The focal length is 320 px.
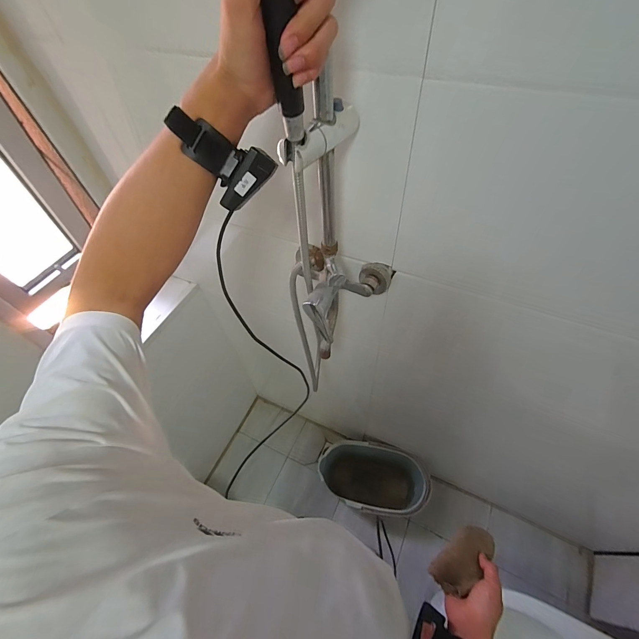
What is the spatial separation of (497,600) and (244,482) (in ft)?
4.214

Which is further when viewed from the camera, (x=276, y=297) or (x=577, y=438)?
(x=577, y=438)

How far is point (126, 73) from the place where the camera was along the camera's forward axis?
768 mm

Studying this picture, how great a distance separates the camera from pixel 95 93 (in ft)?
2.373

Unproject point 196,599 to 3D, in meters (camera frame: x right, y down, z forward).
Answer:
(-0.084, 0.190, 0.219)

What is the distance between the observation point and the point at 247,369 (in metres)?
1.496

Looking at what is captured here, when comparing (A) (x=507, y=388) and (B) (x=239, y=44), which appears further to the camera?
(A) (x=507, y=388)

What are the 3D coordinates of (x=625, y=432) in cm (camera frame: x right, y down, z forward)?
(113.0, 41.8, 119.1)

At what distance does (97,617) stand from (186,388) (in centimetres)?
108.1

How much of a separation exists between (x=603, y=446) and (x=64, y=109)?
2.007 meters

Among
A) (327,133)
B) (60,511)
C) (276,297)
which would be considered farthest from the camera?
(276,297)

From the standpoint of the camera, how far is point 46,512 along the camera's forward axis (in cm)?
20.0

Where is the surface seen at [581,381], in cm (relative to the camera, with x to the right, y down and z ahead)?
(112.9, 26.6, 139.0)

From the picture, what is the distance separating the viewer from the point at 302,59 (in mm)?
276

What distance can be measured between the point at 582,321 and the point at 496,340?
14.49 inches

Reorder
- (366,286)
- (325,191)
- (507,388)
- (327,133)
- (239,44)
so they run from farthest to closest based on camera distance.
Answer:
1. (507,388)
2. (366,286)
3. (325,191)
4. (327,133)
5. (239,44)

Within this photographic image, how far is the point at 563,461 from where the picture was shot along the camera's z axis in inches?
57.23

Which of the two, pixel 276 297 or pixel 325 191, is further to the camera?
pixel 276 297

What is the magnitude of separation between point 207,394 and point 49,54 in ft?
3.548

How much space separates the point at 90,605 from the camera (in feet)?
0.623

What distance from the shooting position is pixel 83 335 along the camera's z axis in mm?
280

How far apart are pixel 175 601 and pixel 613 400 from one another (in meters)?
1.623

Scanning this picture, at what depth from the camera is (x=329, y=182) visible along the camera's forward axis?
0.442m
